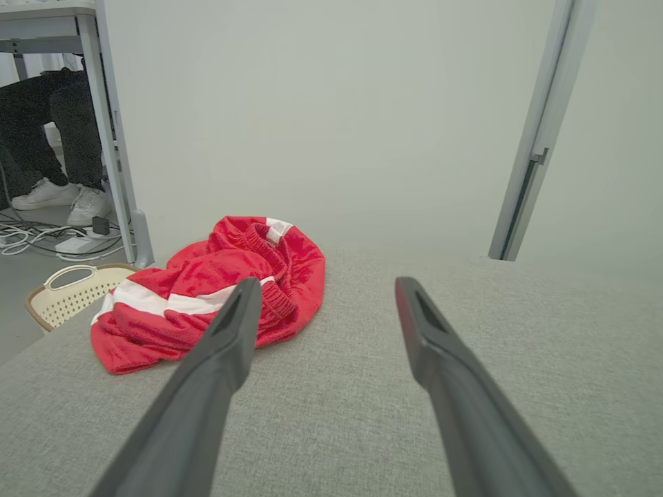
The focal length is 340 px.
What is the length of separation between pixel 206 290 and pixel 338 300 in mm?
132

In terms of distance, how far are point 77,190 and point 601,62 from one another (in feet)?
6.88

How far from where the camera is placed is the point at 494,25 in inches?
25.76

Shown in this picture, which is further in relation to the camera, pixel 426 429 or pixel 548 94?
pixel 548 94

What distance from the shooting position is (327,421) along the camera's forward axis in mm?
225

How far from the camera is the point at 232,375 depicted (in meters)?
0.08

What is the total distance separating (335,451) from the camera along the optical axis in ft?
0.68

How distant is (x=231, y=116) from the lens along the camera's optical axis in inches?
32.65

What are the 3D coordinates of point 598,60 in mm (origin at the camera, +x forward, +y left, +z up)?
(627, -503, 355)

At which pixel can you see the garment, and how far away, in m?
[204, 296], 0.315 m

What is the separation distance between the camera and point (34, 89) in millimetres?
1443

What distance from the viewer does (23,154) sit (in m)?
1.57

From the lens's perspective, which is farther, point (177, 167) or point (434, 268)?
point (177, 167)

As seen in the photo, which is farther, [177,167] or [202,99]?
[177,167]

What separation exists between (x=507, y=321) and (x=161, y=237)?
0.96 meters

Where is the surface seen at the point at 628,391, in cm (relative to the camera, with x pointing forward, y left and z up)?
(25.1, -23.4, -11.3)

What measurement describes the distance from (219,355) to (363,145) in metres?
0.77

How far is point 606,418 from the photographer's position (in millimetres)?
229
